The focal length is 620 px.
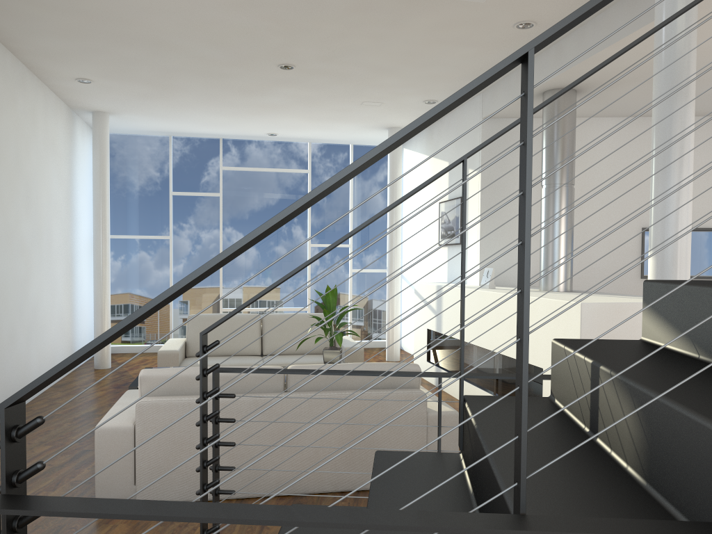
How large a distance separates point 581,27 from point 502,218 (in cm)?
174

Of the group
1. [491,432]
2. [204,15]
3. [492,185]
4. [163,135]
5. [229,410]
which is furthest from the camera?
[163,135]

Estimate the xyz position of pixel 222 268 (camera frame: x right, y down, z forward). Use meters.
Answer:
(-1.52, -0.17, 7.03)

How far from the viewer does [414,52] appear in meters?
4.03

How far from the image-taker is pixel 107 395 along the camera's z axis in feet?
15.4

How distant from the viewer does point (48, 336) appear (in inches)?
194

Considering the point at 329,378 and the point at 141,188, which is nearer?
the point at 329,378

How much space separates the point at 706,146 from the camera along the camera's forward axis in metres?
4.86

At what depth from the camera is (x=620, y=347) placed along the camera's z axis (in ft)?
5.10

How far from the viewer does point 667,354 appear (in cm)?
143

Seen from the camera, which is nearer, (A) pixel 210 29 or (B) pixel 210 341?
(A) pixel 210 29

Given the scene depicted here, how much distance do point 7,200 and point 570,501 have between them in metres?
4.11

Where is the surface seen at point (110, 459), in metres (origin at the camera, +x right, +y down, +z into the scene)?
(-1.03, 0.74, 2.59)

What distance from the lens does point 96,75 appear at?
15.0ft

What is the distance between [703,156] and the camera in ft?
16.0

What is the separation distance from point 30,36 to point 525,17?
2.96 metres

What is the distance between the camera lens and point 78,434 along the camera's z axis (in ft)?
12.0

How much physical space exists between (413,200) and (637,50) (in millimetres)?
3587

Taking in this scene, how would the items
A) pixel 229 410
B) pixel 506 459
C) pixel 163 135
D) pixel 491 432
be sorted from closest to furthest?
pixel 506 459 < pixel 491 432 < pixel 229 410 < pixel 163 135

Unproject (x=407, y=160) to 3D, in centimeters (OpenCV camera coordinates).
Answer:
(59, -140, 702)

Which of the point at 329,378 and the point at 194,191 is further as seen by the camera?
the point at 194,191

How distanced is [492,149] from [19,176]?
3.53 m

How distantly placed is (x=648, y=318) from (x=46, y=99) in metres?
4.83
